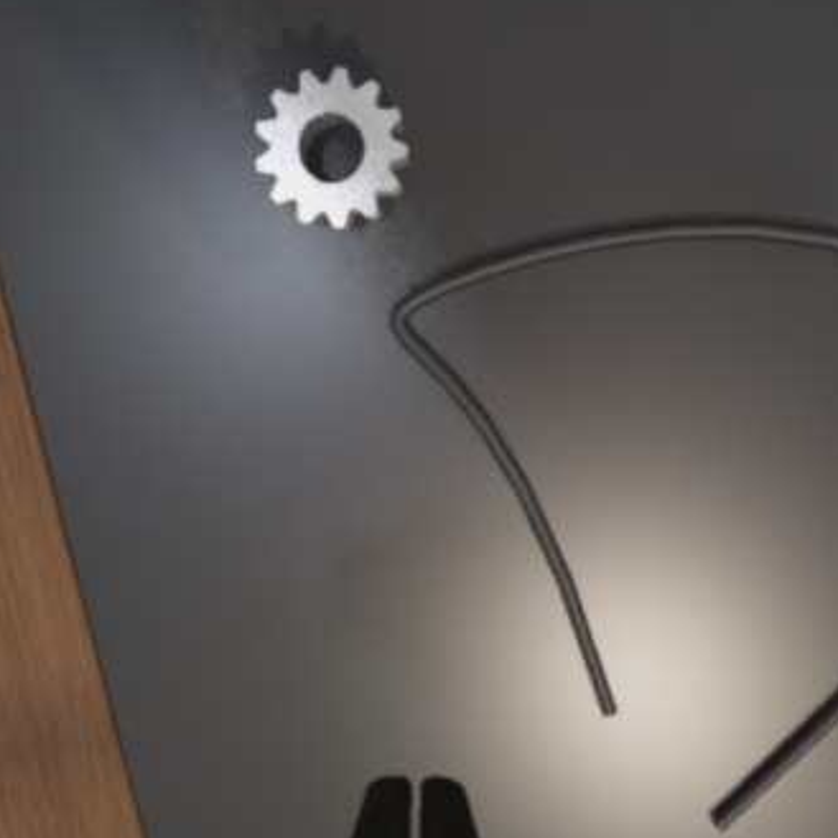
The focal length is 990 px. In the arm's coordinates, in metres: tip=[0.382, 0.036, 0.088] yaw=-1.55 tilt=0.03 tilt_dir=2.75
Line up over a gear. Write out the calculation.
Gear: at (317, 118)
Going straight down, the gripper lands at: (425, 540)
Error right in the image ≈ -0.022 m
Error up in the image ≈ 0.089 m
Image right, in the arm's axes = (cos(yaw), sin(yaw)) = (cos(-1.55), sin(-1.55)) = (0.021, -1.000)
Image up, in the arm's axes = (-sin(yaw), cos(yaw)) = (1.000, 0.021)
Move = error right × image right + error up × image up = -0.022 × (0.021, -1.000) + 0.089 × (1.000, 0.021) = (0.089, 0.024) m
Target = tip + move = (0.382, 0.036) + (0.089, 0.024) = (0.471, 0.060) m
Length of the move = √(0.089² + 0.024²) = 0.092 m
Lined up already (within 0.02 m)? 0.092 ≥ 0.02, so no
